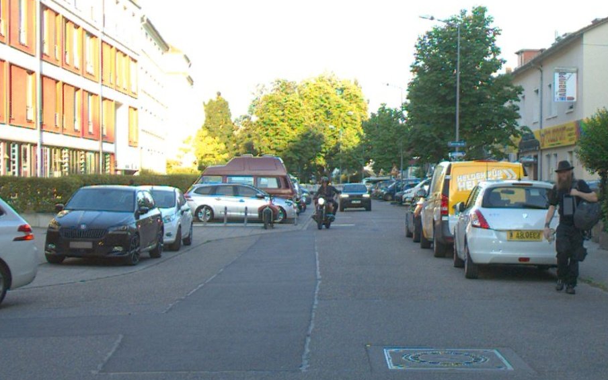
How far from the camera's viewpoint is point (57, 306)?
13.2 metres

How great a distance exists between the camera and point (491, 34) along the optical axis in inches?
2071

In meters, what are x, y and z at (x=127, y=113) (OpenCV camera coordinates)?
(-12.81, -5.34, 79.90)

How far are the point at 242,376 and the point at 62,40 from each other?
2175 inches

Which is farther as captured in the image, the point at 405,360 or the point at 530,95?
the point at 530,95

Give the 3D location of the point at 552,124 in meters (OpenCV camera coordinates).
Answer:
(12.85, -3.27, 55.58)

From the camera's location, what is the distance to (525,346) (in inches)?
376

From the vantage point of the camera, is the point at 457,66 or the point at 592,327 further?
the point at 457,66

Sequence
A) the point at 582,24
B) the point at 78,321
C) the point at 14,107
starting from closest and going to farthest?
the point at 78,321 → the point at 582,24 → the point at 14,107

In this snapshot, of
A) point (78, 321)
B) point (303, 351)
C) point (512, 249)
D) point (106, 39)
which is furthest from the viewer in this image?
point (106, 39)

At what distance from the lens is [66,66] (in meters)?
61.9

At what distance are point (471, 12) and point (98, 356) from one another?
4529 cm

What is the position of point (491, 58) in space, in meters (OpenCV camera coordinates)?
(8.90, -5.95, 51.29)

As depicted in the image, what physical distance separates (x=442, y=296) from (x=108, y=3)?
62.6 metres

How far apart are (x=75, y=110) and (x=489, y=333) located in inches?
2264

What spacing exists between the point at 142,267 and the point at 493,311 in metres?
9.75

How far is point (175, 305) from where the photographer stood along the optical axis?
12843 millimetres

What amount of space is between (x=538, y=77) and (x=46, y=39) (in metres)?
26.7

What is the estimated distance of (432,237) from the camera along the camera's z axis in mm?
24163

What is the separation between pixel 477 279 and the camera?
635 inches

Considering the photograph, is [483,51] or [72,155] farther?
[72,155]

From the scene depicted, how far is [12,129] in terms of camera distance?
52.0 metres

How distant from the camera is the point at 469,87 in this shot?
5072 centimetres
